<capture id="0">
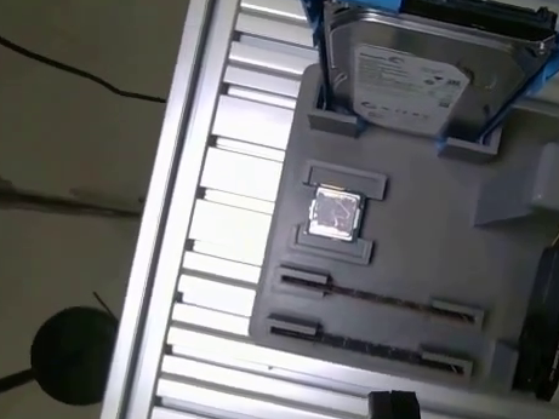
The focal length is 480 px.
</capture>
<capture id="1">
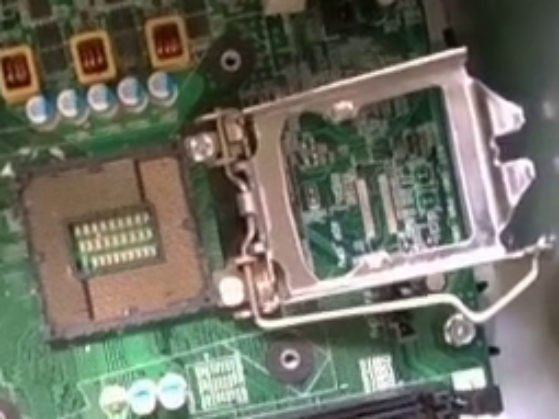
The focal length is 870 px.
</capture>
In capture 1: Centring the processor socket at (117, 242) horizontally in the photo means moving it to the right.
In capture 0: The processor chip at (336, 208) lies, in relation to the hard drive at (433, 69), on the left side of it in the image.
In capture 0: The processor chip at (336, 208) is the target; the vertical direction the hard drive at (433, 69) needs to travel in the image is down.
